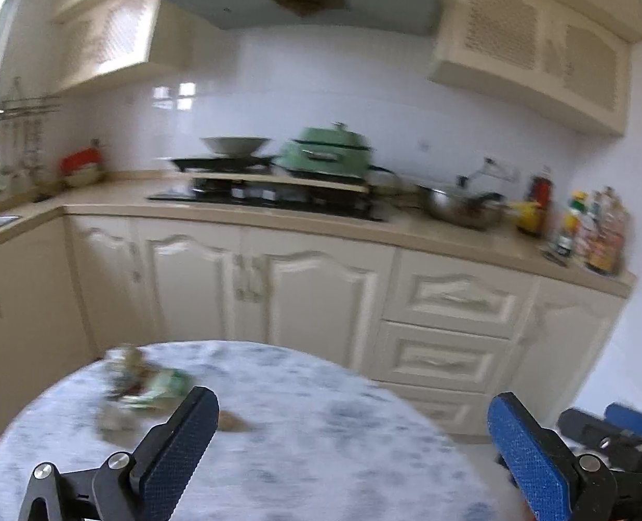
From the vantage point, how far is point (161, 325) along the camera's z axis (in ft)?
3.427

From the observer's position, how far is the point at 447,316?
0.866m

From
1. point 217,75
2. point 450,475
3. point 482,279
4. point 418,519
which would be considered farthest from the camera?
point 217,75

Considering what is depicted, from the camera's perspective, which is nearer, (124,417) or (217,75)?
(124,417)

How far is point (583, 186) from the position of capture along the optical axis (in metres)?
1.073

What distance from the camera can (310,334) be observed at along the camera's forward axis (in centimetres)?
95.6

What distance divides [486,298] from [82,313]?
1479mm

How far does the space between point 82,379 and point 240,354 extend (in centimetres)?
22.7

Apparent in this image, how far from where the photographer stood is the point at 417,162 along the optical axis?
1282 millimetres

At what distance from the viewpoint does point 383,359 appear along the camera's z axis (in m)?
0.946

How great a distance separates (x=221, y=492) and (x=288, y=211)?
736 mm

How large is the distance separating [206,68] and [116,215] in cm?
82.0

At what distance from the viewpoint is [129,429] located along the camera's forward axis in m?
0.273

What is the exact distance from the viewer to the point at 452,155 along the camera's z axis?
1.248 meters

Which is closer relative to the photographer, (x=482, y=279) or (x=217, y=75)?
(x=482, y=279)

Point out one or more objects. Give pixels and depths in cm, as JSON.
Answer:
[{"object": "round table", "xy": [299, 482], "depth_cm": 24.6}]

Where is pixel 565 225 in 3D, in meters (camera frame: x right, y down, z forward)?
(0.840, -0.150, 0.925)

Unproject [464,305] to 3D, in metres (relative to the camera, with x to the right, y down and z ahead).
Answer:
(0.393, 0.119, 0.847)
